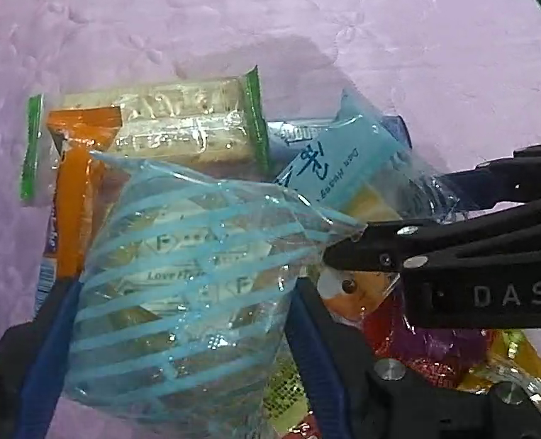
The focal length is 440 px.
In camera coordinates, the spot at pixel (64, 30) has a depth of 23cm.
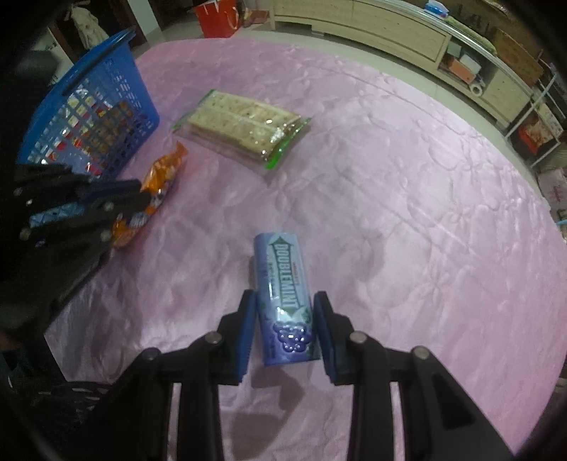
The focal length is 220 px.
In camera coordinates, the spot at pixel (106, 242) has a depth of 9cm.
